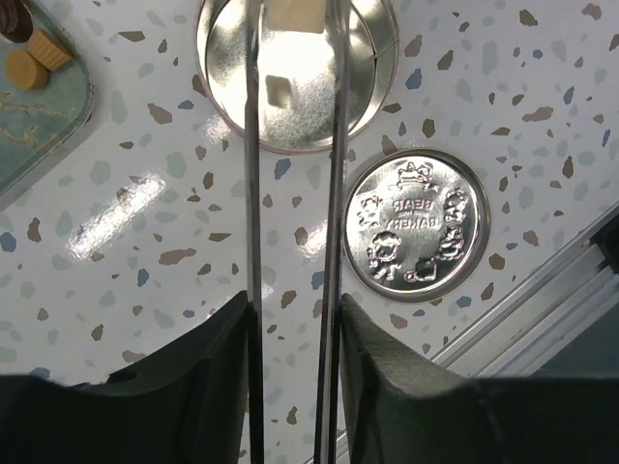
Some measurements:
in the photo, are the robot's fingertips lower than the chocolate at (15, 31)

Yes.

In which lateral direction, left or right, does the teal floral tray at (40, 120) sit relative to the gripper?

Left.

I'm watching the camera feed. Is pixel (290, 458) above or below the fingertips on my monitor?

In the frame, pixel (290, 458) is below the fingertips.

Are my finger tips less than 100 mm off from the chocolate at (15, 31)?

no

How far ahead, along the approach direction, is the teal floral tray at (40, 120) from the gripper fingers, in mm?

That'd be 169 mm.

